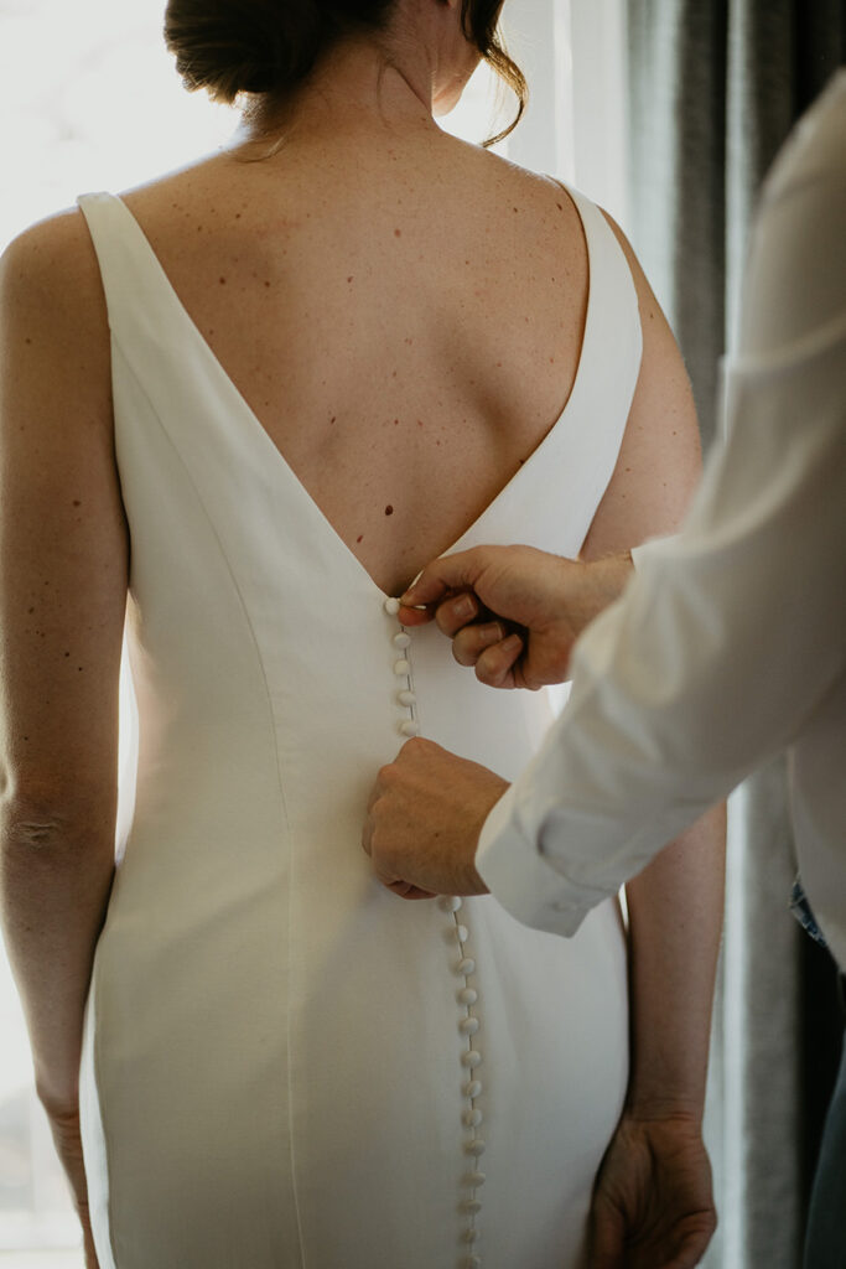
Weighing the shirt cuff against the row of covered buttons at pixel column 470, row 1082 for camera distance, the nearer is the shirt cuff.
The camera is separated from the spot at column 208, row 5 by 120 cm.
The distance from the camera to the spot at column 10, row 471 is 115 cm.
From the viewpoint of this photo, the spot at column 462, row 641 is 121 cm away.
